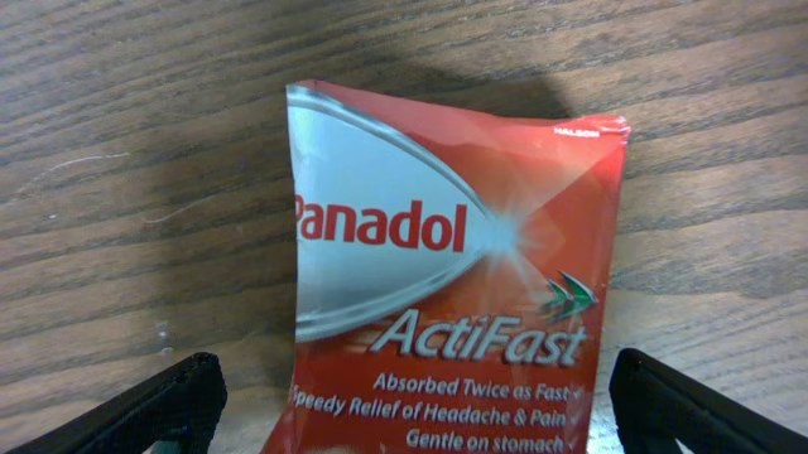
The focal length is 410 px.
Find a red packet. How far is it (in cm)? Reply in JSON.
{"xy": [456, 199], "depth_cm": 7.6}
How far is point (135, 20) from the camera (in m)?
0.12
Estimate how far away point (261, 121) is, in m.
0.11
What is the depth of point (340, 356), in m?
0.07
